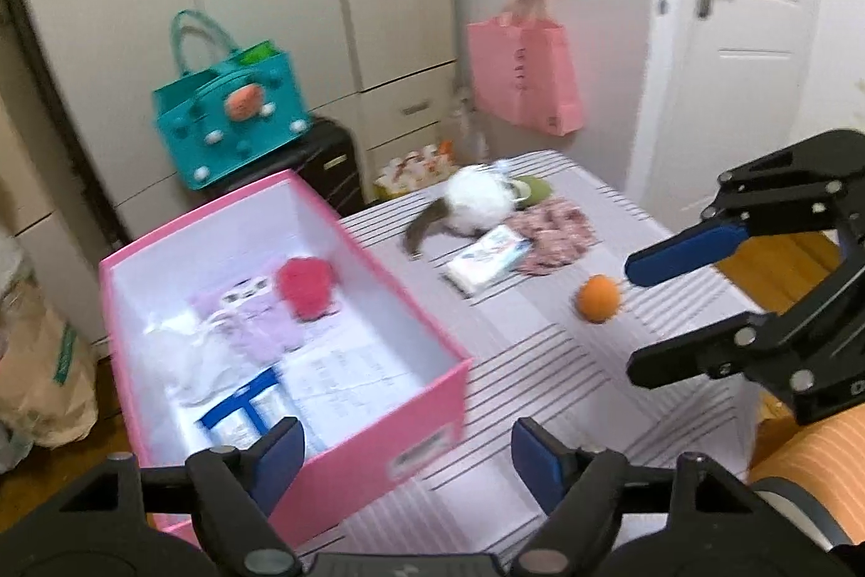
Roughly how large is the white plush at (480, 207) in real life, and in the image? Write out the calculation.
Real size ≈ 7.2 cm
Edge pixels: (480, 165), (480, 232)
Size in the image = 232 − 165 = 67 px
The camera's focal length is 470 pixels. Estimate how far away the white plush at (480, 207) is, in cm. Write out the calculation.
Depth = focal length × real size ÷ size in the image = 470 × 7.2 ÷ 67 = 50.5 cm
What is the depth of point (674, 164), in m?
0.99
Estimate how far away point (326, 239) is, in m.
0.42
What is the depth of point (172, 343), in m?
0.37
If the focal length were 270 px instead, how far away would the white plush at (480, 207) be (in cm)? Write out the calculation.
Depth = focal length × real size ÷ size in the image = 270 × 7.2 ÷ 67 = 29.0 cm
